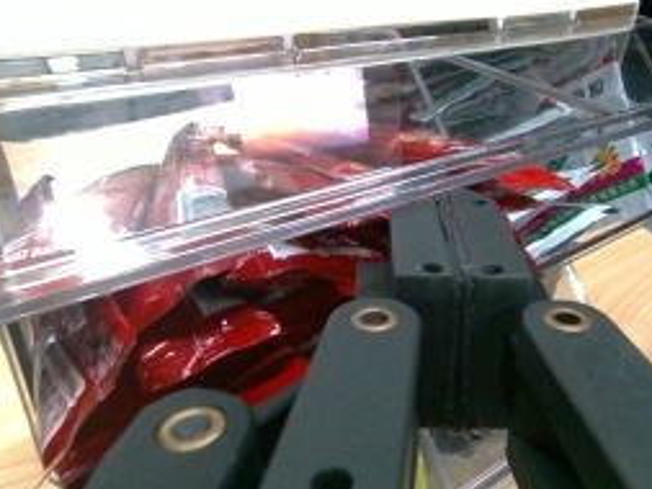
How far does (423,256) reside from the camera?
3.58 inches

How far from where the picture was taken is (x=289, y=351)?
12.5cm

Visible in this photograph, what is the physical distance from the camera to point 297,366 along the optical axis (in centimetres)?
12.5

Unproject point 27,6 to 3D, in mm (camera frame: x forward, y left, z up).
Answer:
(146, 72, 58)

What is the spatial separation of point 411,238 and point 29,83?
3.93 inches

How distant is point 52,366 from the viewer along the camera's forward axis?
0.365ft

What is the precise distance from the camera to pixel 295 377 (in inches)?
4.95

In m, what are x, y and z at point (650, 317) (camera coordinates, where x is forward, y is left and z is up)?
(0.450, -0.280, -0.064)

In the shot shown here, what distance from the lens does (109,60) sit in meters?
0.143

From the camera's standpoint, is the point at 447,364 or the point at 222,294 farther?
the point at 222,294

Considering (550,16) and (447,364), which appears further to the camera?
(550,16)

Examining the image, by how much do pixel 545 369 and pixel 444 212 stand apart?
0.050m

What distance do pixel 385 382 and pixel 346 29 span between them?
0.432 ft

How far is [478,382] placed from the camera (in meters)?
0.088

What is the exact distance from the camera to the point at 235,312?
11.6 cm

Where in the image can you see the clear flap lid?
(372,176)

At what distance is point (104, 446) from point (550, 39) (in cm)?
20.8

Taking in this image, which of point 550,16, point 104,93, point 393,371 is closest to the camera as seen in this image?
point 393,371
